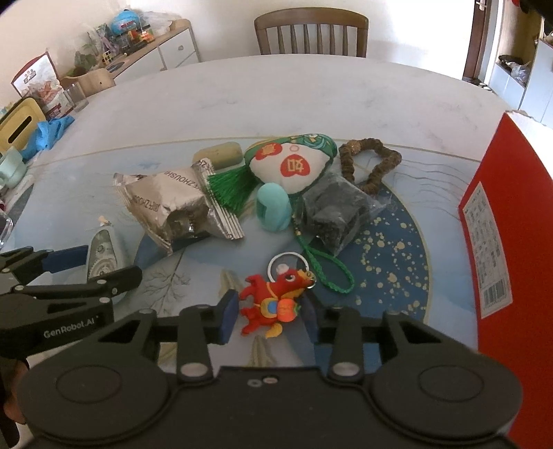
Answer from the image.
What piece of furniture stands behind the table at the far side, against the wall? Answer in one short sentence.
A wooden chair stands behind the table.
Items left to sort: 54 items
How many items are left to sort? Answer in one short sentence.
There are 54 items left to sort.
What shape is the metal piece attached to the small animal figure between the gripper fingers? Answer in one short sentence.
It is a round ring.
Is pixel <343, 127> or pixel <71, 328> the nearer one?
Looks like pixel <71, 328>.
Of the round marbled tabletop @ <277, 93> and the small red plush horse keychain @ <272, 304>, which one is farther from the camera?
The round marbled tabletop is further away.
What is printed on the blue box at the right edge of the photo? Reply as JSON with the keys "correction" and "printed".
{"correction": "the box is red, not blue", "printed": "a white label with text and a barcode"}
